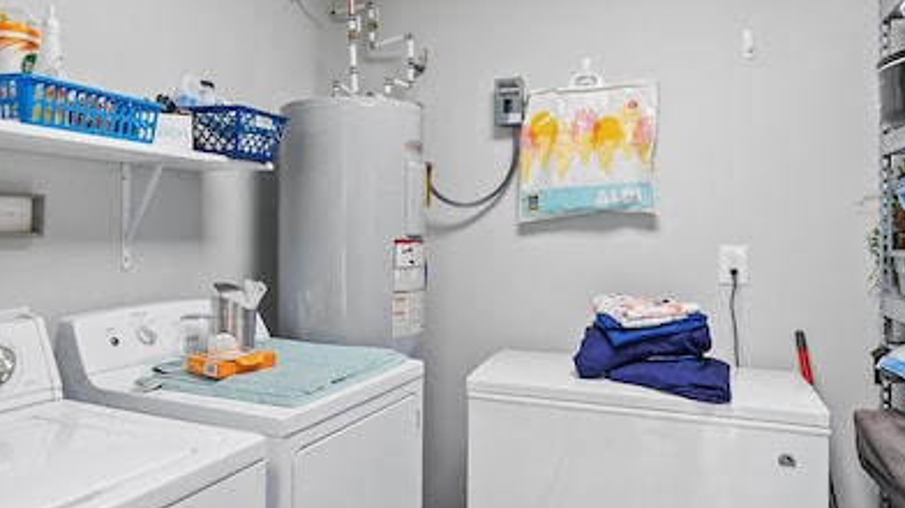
The blue folded clothing at x=640, y=345 — depth, in m? A rough figure will do. Tell me briefly. I'd say 2.1 m.
